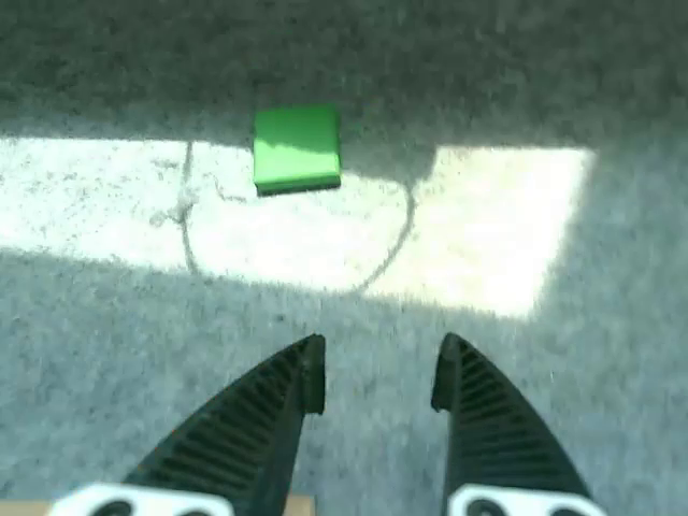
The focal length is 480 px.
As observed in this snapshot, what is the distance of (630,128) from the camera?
0.652ft

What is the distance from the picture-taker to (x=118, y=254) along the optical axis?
202 millimetres

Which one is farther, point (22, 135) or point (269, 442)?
point (22, 135)

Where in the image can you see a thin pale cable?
(184, 218)

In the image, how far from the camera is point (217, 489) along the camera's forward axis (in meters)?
0.078

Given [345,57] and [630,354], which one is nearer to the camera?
[630,354]

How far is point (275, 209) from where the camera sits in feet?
0.663

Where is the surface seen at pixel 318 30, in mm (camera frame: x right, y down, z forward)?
(-18, -109, 232)

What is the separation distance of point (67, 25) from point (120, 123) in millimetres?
76

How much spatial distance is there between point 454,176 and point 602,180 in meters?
0.057

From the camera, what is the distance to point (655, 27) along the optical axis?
214 millimetres

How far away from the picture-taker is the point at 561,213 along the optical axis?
189 millimetres

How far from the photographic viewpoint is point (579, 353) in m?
0.170

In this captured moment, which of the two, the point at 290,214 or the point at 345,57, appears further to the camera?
the point at 345,57

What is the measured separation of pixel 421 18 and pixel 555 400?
0.578 ft

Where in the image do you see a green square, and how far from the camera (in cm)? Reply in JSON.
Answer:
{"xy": [298, 146], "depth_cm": 20.2}

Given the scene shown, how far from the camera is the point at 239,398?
0.100 metres

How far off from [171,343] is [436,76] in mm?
159

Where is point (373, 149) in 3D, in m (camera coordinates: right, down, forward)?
(0.007, -0.047, 0.208)
